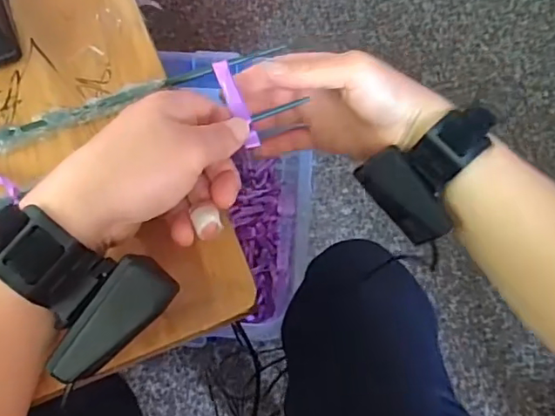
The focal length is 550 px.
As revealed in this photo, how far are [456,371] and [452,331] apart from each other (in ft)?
0.234

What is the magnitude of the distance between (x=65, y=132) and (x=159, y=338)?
0.151 meters

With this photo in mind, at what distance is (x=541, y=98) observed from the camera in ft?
4.194

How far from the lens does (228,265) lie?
1.078ft

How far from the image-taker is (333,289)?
0.718 m

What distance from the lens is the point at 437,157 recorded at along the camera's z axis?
39.1cm

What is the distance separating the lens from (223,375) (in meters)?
1.001

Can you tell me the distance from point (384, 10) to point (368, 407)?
1.057 meters

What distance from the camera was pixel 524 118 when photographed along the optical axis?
126.3 cm

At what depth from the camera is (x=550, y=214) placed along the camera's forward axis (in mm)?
357

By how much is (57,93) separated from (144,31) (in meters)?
0.079

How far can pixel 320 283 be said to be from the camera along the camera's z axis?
73.9 cm

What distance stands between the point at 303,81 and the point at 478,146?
0.409 ft

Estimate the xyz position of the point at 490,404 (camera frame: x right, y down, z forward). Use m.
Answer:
(0.377, 0.348, 1.039)

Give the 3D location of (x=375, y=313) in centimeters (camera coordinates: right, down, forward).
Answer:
(10.6, 11.7, 63.2)

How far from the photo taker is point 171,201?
27.9 cm

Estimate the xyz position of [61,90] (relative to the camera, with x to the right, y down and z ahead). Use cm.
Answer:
(-15.3, -8.3, 36.9)

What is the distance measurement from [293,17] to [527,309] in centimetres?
109.9
